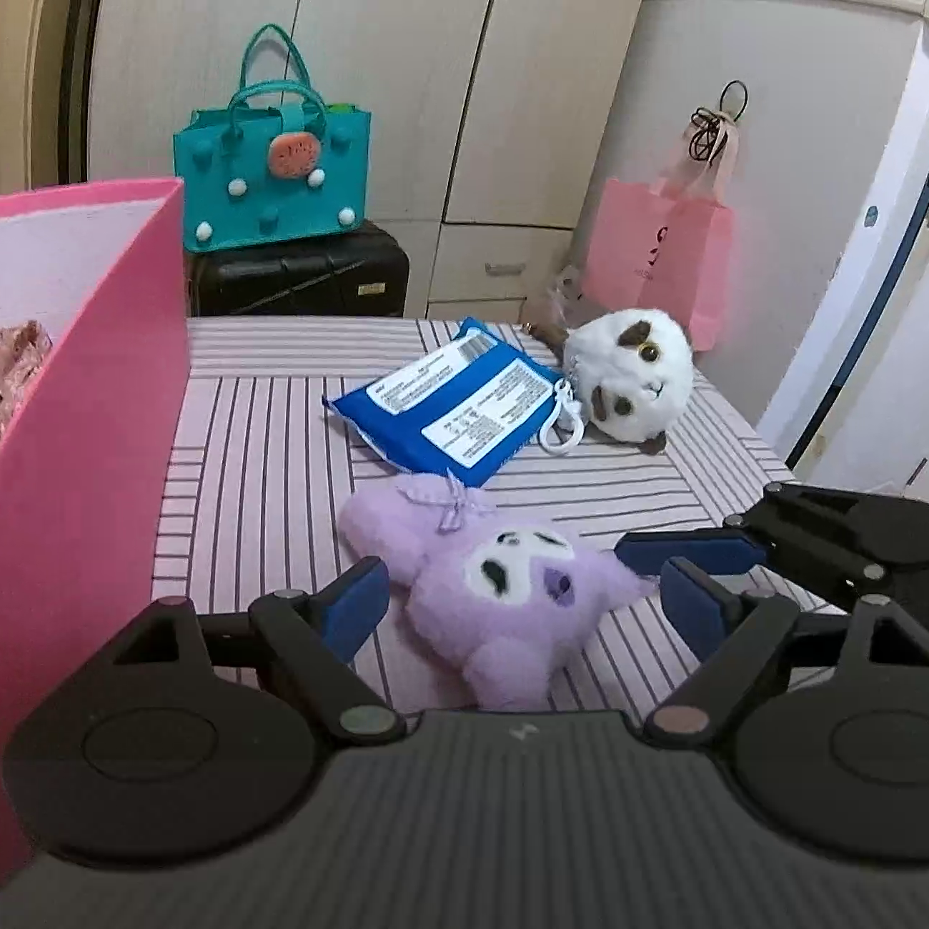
To blur out the teal handbag for privacy, which half of the image should I blur, left or right?
a) right
b) left
Answer: b) left
If the teal handbag had been mistakenly moved to exactly where the round white plush at (631, 379) is, which way would it need to go back in the image, right or left?
a) left
b) right
Answer: a) left
If someone who confuses left with right were asked to point at the object on the right here, which would they point at, the round white plush at (631, 379) or the blue packet at (452, 411)?
a) the blue packet
b) the round white plush
Answer: a) the blue packet
Were the photo reflected across its vertical midline, where would the pink paper bag at (659, 261) end up, right or left?
a) left
b) right
Answer: a) left
